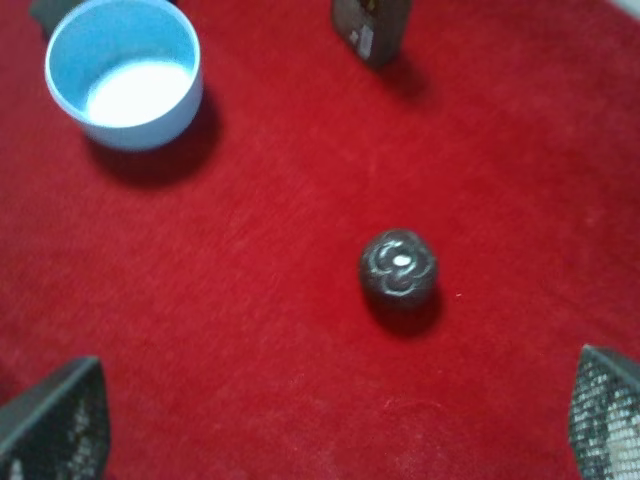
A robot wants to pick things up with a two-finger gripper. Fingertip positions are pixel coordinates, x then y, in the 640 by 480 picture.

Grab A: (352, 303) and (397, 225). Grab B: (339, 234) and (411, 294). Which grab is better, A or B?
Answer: A

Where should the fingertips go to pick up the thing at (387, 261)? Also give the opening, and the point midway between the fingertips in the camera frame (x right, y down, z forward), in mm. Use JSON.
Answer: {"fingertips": [[348, 249], [441, 302]], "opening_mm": 78, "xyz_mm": [53, 26, 450]}

